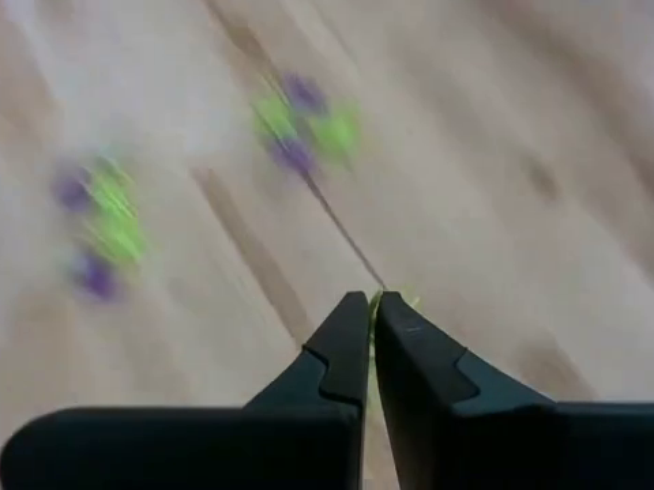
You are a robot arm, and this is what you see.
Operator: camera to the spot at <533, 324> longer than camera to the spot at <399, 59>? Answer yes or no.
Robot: no
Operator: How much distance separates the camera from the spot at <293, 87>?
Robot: around 21.8cm
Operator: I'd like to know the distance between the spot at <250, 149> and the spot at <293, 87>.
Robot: around 3.8cm
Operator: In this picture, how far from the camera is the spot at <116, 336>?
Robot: around 20.7cm
